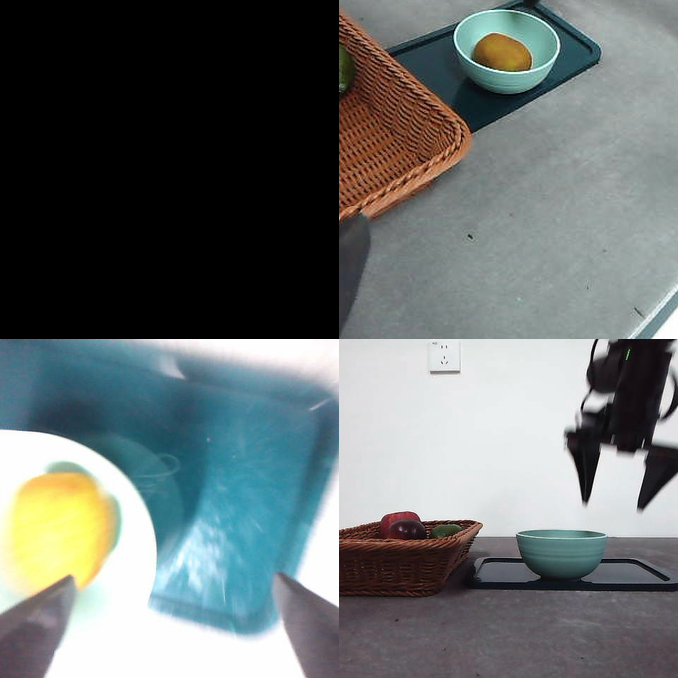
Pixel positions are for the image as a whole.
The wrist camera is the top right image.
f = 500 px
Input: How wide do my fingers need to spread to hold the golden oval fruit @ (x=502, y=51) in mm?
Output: 65mm.
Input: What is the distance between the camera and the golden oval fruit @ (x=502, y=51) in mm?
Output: 571mm.
